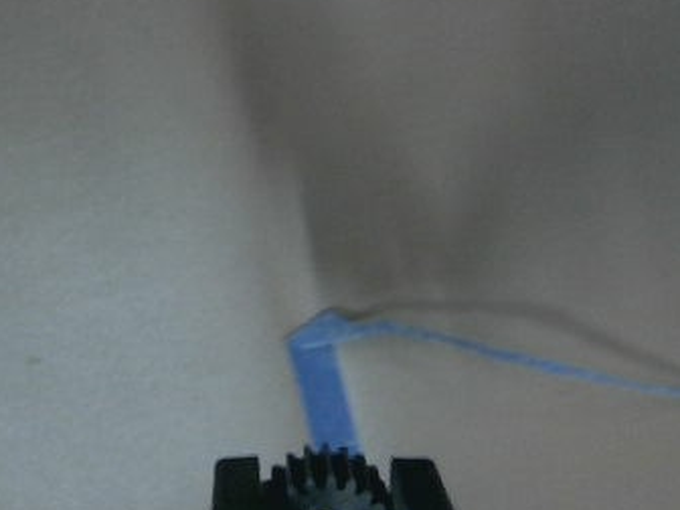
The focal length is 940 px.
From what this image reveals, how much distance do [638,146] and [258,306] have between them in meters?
0.085

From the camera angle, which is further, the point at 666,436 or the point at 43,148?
the point at 666,436

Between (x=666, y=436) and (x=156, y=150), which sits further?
(x=666, y=436)

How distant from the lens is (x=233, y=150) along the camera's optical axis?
193mm

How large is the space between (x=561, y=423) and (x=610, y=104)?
7.0 cm

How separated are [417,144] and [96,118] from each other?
6.6cm

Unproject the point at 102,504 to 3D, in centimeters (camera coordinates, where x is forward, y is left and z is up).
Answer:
(21.4, 5.4, -5.6)

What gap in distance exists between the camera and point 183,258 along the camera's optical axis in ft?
0.651

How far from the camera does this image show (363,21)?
18.7 centimetres

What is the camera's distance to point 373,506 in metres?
0.144

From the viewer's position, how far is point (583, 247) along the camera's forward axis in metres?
0.203

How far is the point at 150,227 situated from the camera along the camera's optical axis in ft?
0.644

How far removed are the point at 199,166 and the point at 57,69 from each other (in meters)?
0.035

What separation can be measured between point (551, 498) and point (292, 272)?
0.255 ft

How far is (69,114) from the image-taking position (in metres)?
0.188

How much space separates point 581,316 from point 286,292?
63mm

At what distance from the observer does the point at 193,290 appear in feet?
0.659

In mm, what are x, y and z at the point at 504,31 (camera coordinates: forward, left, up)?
(189, -33, 45)

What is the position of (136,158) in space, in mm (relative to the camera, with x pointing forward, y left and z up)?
(192, 42, 20)

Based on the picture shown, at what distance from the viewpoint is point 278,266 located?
0.657 ft
